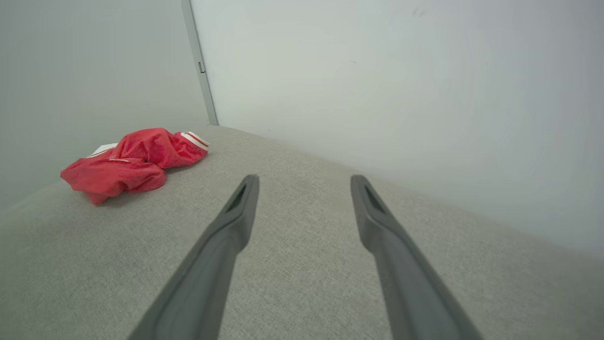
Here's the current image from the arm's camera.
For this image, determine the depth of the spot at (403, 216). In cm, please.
32 cm.
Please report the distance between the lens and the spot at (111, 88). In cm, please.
61 cm.
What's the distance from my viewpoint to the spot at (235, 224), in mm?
81 mm.
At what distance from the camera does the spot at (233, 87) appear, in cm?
76 cm.
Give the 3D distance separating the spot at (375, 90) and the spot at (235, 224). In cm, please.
49 cm.
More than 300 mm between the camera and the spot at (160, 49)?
Yes.
